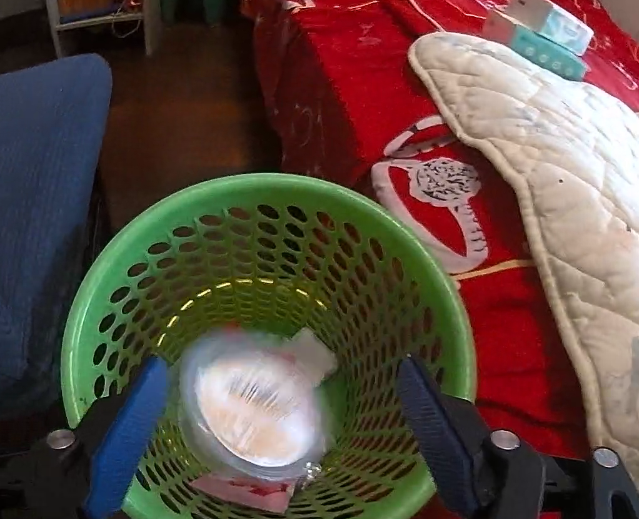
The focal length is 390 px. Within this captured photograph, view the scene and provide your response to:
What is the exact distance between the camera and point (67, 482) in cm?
5.4

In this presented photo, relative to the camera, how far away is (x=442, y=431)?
0.082 meters

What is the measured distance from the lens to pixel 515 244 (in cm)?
27.1

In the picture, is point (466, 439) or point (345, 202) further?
point (345, 202)

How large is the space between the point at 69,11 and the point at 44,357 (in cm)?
133.0

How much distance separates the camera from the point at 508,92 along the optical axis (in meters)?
0.328

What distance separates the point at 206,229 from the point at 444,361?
0.676 ft

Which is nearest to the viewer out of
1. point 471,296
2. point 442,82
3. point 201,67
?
point 471,296

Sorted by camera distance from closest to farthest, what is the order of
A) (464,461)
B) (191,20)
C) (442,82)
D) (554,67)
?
(464,461) → (442,82) → (554,67) → (191,20)

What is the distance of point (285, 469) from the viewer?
324mm

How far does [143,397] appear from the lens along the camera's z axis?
0.093 m

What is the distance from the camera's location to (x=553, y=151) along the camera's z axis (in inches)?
10.72

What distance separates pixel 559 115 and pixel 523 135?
0.251 ft

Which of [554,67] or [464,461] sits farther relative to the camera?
[554,67]

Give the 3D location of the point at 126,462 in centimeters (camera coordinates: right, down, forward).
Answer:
(-4.5, 4.9, 7.5)

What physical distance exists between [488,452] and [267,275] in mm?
327

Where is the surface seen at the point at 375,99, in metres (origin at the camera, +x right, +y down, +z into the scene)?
(0.064, -0.176, 0.398)

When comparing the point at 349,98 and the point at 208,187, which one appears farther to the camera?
the point at 349,98

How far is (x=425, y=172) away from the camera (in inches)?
13.24

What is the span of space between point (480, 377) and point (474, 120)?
227 millimetres

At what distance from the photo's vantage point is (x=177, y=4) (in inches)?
48.16

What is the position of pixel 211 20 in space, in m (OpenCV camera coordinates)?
(-0.412, -0.965, 1.297)

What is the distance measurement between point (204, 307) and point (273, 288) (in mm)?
77
